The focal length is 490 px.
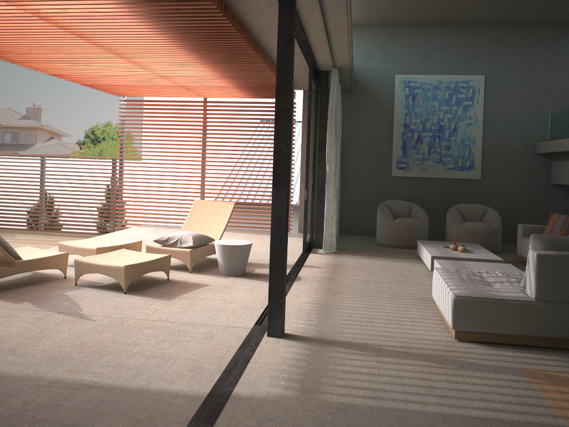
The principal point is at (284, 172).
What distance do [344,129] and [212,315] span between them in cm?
639

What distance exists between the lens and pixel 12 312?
4.28 m

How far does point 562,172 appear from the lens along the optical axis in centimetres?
902

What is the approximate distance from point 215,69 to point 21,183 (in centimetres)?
1422

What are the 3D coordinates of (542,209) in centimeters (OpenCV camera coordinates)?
(501, 72, 955)

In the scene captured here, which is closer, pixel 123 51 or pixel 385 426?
pixel 385 426

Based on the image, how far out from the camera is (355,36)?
10.1 m

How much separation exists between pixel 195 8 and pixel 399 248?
557cm

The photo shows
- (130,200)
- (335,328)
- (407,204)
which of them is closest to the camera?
(335,328)

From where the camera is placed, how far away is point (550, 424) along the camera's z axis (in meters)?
2.62

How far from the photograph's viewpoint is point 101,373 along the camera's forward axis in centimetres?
310

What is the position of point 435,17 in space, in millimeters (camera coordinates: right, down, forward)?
(2899, -2961, 9400)

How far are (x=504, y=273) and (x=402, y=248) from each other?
399cm

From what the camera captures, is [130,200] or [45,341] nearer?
[45,341]

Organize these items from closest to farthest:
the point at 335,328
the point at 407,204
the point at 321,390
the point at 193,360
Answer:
1. the point at 321,390
2. the point at 193,360
3. the point at 335,328
4. the point at 407,204

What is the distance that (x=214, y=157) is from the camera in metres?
10.6

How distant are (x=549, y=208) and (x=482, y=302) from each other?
6.78 m

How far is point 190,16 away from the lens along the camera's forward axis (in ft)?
15.8

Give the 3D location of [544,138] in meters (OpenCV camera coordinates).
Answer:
(5.05, -0.66, 9.54)

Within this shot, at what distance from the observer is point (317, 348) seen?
3619 millimetres

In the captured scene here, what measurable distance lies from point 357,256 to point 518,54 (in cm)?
538

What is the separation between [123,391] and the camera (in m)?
2.87

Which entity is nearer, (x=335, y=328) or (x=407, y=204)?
(x=335, y=328)
